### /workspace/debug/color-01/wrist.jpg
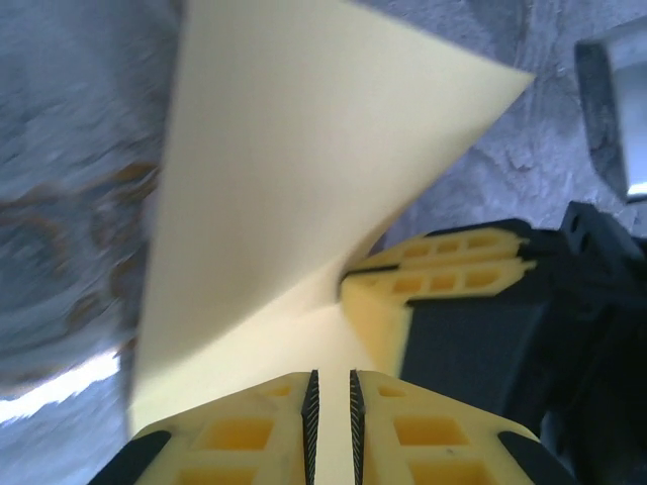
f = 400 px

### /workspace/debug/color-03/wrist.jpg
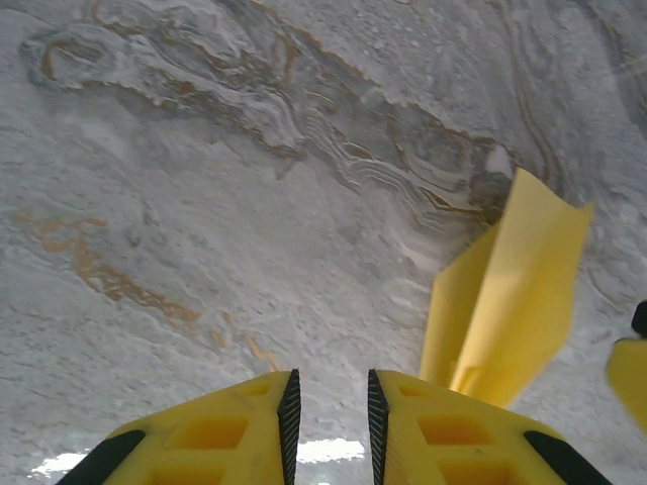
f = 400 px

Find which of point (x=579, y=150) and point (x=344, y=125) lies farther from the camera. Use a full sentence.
Checking point (x=579, y=150) against point (x=344, y=125), the farther from the camera turns out to be point (x=579, y=150).
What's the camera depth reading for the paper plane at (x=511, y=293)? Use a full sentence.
The paper plane at (x=511, y=293) is at a depth of 0.204 m.
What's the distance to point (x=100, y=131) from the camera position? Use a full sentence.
Point (x=100, y=131) lies at roughly 0.145 m from the camera.
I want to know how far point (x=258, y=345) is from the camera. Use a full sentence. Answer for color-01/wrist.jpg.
Measured from the camera, point (x=258, y=345) is 0.133 m away.
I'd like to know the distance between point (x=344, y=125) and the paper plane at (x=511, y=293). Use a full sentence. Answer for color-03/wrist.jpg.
As the crow flies, point (x=344, y=125) to the paper plane at (x=511, y=293) is 0.120 m.
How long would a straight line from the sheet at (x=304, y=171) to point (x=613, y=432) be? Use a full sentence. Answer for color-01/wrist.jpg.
The straight-line distance between the sheet at (x=304, y=171) and point (x=613, y=432) is 0.110 m.
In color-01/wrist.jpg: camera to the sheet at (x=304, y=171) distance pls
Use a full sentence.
The distance from the camera to the sheet at (x=304, y=171) is 0.129 m.
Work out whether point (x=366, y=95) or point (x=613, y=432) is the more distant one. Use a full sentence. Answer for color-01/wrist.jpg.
Of point (x=366, y=95) and point (x=613, y=432), the more remote from the camera is point (x=366, y=95).
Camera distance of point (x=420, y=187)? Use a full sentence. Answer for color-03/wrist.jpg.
The distance between the lens and point (x=420, y=187) is 0.206 m.
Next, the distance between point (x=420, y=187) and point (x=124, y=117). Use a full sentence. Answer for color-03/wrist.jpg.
A straight line from point (x=420, y=187) to point (x=124, y=117) would be 0.138 m long.
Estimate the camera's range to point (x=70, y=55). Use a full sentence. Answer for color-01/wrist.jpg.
Measured from the camera, point (x=70, y=55) is 0.081 m away.
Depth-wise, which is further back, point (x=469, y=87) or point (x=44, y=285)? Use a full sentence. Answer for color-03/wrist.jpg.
Between point (x=44, y=285) and point (x=469, y=87), the one that lies farther from the camera is point (x=469, y=87).
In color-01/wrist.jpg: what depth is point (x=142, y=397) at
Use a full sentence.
From where the picture was taken, point (x=142, y=397) is about 0.109 m away.
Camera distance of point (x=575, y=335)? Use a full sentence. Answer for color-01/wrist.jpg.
From the lens, point (x=575, y=335) is about 0.106 m away.
